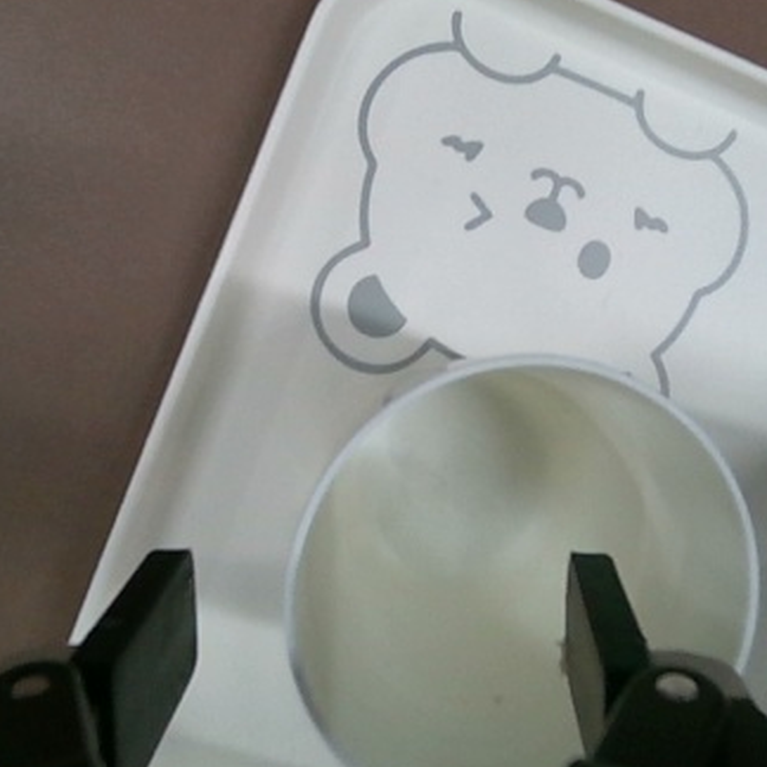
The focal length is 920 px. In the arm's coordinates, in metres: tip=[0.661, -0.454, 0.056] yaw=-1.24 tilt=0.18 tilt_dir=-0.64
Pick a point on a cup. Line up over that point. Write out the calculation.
Cup: at (446, 521)
Where the gripper would land: (362, 555)
Gap right in the image ~ 0.021 m
Gap up in the image ~ 0.003 m
Image right, in the arm's axes = (cos(yaw), sin(yaw)) = (cos(-1.24), sin(-1.24)) = (0.325, -0.946)
Image up, in the arm's axes = (-sin(yaw), cos(yaw)) = (0.946, 0.325)
Move = gap right * image right + gap up * image up = 0.021 * (0.325, -0.946) + 0.003 * (0.946, 0.325) = (0.010, -0.019) m
Target = tip + move = (0.661, -0.454) + (0.010, -0.019) = (0.671, -0.473) m
Length of the move = sqrt(0.010**2 + (-0.019)**2) = 0.021 m
Lined up before moving (within 0.02 m)? 0.021 >= 0.02, so no
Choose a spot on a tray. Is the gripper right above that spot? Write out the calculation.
Tray: at (510, 166)
Where the gripper would land: (362, 555)
Gap right in the image ~ 0.039 m
Gap up in the image ~ 0.089 m
Image right, in the arm's axes = (cos(yaw), sin(yaw)) = (cos(-1.24), sin(-1.24)) = (0.325, -0.946)
Image up, in the arm's axes = (-sin(yaw), cos(yaw)) = (0.946, 0.325)
Move = gap right * image right + gap up * image up = 0.039 * (0.325, -0.946) + 0.089 * (0.946, 0.325) = (0.097, -0.008) m
Target = tip + move = (0.661, -0.454) + (0.097, -0.008) = (0.758, -0.462) m
Length of the move = sqrt(0.097**2 + (-0.008)**2) = 0.097 m
Lined up (within 0.02 m)? 0.097 >= 0.02, so no
